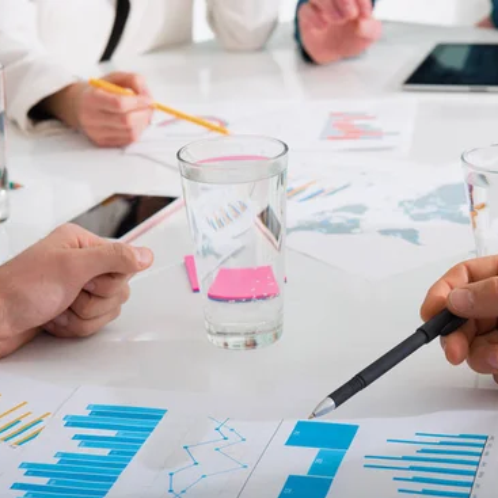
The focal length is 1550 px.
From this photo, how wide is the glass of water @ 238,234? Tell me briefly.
Just about 6 centimeters.

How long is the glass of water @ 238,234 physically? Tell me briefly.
14 centimeters or so.

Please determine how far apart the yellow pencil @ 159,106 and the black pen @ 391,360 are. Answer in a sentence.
They're about 55 centimeters apart.

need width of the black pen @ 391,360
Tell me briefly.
Around 1 centimeter across.

